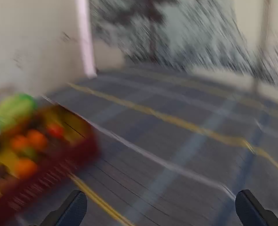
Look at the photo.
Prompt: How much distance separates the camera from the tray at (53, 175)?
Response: approx. 22 cm

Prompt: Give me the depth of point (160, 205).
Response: approx. 19 cm

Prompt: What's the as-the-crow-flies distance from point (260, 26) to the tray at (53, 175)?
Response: approx. 74 cm

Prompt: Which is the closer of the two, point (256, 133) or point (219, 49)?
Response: point (256, 133)

